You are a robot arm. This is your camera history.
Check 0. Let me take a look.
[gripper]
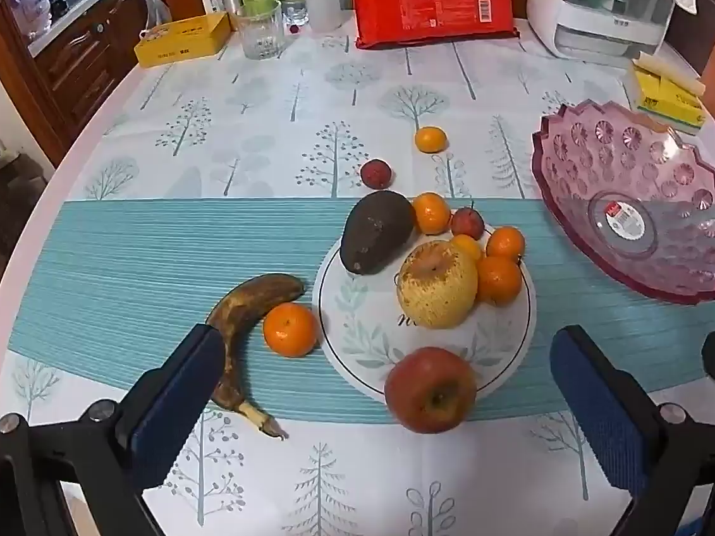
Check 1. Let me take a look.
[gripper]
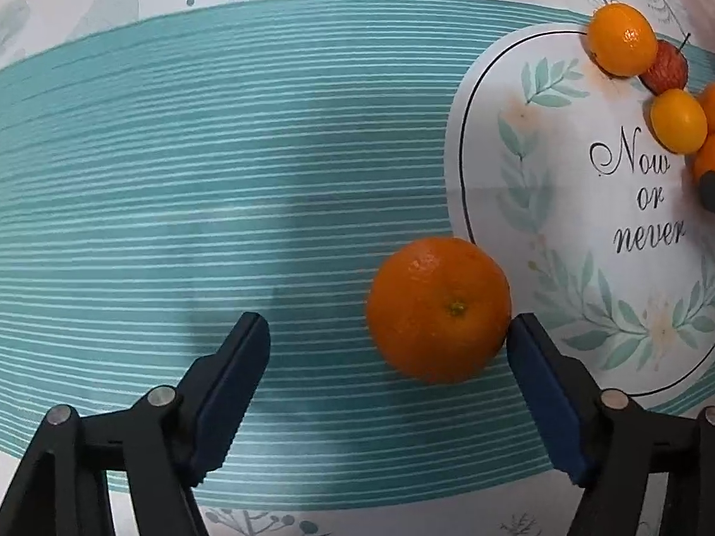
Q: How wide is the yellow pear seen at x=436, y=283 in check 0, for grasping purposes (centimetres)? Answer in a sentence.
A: To grasp the yellow pear seen at x=436, y=283 in check 0, the gripper must open about 6.3 cm.
